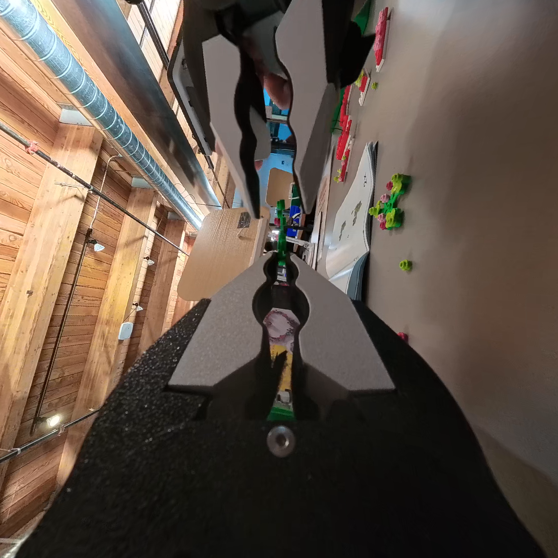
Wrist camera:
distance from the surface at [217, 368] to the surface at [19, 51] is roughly 3637 mm
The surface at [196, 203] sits 4883 mm from the camera.
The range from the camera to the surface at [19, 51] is 2061 mm.
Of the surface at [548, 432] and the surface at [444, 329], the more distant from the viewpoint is the surface at [444, 329].
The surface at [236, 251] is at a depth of 681 mm.
